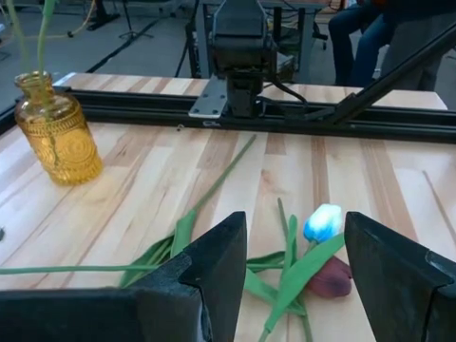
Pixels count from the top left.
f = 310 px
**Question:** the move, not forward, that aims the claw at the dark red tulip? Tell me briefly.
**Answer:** Roughly 0.040 m to the right and 0.118 m down.

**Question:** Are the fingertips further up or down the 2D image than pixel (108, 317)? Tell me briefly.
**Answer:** In the 2D image, the fingertips appear further up.

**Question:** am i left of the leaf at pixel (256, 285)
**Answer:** No

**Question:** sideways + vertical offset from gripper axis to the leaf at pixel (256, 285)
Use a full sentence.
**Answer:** It's 0.021 m to the left and 0.123 m down in the gripper's frame.

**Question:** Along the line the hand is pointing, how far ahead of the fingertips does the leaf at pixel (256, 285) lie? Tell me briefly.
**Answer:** Still 0.117 m.

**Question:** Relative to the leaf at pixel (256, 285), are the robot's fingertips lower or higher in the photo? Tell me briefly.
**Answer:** The robot's fingertips are higher in the photo.

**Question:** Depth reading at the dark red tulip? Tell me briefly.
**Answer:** It's roughly 0.255 m from the lens.

